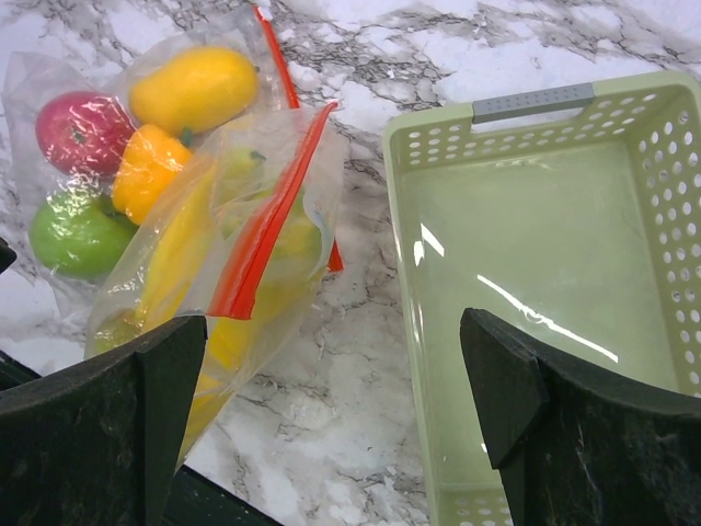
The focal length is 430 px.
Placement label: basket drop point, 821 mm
<question>distance camera the pale green perforated tray at 525,110
No need to be exact. Say it as you would aloud.</question>
<answer>Twenty-nine centimetres</answer>
<question>Straight-line distance, the spot at 267,457 to the pale green perforated tray at 525,110? No need to be exact. Say it as you would aloud.</question>
<answer>Thirty-four centimetres</answer>
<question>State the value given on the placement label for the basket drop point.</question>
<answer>821 mm</answer>
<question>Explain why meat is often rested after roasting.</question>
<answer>Resting lets the juices settle back through the meat so that less runs out when it is carved.</answer>
<question>how far away is the spot at 300,391 from the camera in this shot
No need to be exact. Say it as you would aloud.</question>
<answer>Thirty-seven centimetres</answer>
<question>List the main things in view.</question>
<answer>There are two clear zip bags of fruit and vegetable items, a pale green basket, a marbled surface and dark gripper fingers.</answer>
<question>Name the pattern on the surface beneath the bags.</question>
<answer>White and grey marbling</answer>
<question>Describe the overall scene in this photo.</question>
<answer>Two clear plastic bags with red zip closures, holding colourful fruit and vegetable items, lie on the left of a marbled surface. An empty pale green basket sits on the right. Two dark gripper fingers reach in from the bottom of the view.</answer>
<question>How far is the spot at 342,392 from me, looking through this camera? No need to be exact. Say it as you would aloud.</question>
<answer>Thirty-six centimetres</answer>
